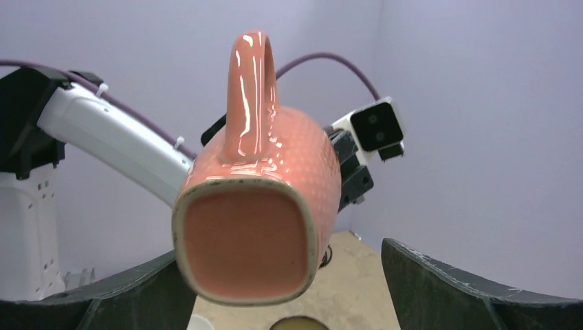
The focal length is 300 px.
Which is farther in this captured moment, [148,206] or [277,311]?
[148,206]

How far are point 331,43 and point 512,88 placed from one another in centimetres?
44.4

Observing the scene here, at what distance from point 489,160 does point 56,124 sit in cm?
70.6

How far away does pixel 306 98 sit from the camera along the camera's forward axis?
2.709 ft

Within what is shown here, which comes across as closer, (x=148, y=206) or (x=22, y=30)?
(x=22, y=30)

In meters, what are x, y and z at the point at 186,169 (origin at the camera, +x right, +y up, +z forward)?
(-0.119, -0.001, 0.323)

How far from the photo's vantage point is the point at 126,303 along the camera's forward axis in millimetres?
74

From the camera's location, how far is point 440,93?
2.280 feet

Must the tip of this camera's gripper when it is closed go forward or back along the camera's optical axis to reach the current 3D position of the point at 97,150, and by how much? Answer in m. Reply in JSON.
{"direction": "forward", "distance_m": 0.160}

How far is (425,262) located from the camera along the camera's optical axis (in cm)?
10.3

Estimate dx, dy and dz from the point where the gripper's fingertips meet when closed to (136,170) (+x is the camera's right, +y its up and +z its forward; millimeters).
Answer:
(-169, 34, 170)

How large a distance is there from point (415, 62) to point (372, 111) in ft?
1.85

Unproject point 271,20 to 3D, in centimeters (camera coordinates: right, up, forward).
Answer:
(-6.1, 36.1, 72.3)

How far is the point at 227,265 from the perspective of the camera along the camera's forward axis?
0.311ft

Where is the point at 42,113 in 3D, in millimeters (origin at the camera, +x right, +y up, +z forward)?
(-249, 55, 288)

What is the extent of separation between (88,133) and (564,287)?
74.3cm

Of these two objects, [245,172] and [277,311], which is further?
[277,311]

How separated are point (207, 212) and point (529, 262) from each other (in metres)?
0.67

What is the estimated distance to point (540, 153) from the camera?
528 mm

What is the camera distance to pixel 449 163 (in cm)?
68.4

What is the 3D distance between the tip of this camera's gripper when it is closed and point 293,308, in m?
0.55

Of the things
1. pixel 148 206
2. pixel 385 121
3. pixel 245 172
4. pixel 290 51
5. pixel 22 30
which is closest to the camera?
pixel 245 172

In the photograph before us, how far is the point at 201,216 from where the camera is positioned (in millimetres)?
89

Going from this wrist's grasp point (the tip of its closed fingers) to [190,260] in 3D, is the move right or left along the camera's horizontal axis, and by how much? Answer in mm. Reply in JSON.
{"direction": "left", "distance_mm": 31}

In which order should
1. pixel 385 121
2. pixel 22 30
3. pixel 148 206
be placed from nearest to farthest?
pixel 385 121
pixel 22 30
pixel 148 206

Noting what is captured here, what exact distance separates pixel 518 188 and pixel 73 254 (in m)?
0.94

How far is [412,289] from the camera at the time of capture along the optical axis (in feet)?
0.35
